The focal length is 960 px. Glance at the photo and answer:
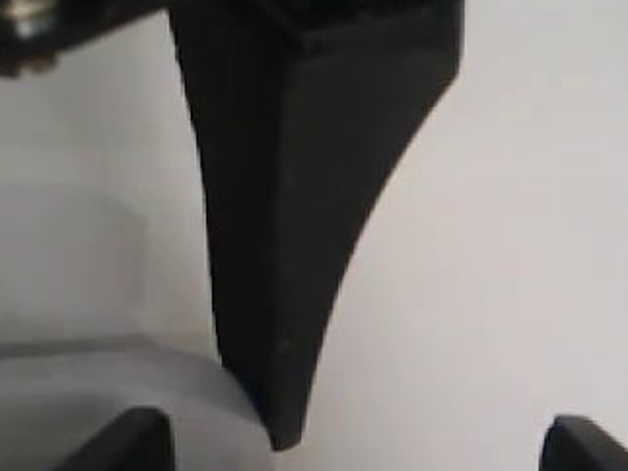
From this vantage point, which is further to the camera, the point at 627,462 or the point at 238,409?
the point at 238,409

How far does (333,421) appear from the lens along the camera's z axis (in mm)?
159

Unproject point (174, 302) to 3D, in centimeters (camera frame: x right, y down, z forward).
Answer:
(-2.4, 1.1, 16.3)

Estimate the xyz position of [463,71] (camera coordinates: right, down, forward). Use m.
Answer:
(0.032, -0.035, 0.203)

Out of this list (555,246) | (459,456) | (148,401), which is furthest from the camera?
(555,246)

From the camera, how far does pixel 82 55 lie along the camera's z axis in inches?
7.15

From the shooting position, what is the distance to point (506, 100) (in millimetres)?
203

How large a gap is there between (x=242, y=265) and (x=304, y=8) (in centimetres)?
3.8

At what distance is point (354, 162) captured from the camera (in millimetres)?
106

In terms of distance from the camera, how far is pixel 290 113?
0.099 metres

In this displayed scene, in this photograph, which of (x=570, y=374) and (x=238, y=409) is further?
(x=570, y=374)

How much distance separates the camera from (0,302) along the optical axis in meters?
0.156

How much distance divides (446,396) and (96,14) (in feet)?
0.346

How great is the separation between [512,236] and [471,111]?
29mm

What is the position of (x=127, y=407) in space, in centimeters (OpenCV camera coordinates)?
(-2.4, 2.3, 12.6)

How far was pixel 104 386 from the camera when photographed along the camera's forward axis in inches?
4.97

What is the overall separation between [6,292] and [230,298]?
48 millimetres

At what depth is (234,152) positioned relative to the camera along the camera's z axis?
11.1 centimetres

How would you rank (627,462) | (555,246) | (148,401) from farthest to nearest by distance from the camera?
(555,246), (148,401), (627,462)

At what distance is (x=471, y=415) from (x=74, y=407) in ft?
0.238

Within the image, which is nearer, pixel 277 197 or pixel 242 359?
pixel 277 197

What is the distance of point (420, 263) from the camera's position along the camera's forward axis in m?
0.178
